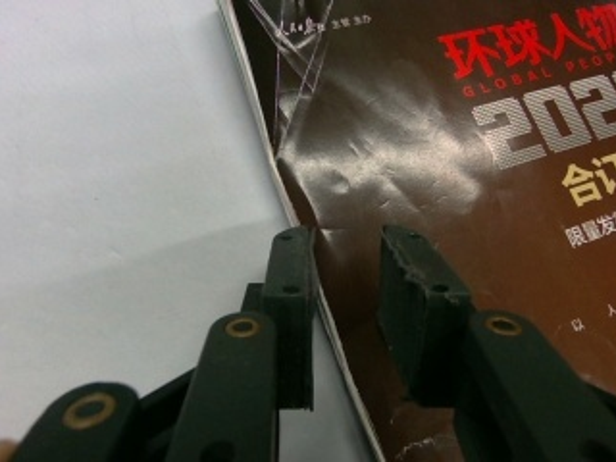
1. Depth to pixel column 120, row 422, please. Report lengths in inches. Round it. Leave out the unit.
2
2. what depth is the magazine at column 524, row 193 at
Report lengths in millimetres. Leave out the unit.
113
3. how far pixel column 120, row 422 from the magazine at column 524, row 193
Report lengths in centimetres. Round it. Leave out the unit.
11
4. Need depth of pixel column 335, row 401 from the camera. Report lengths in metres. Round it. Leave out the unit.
0.11
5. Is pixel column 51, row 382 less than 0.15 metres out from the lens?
yes
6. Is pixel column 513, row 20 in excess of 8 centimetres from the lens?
yes
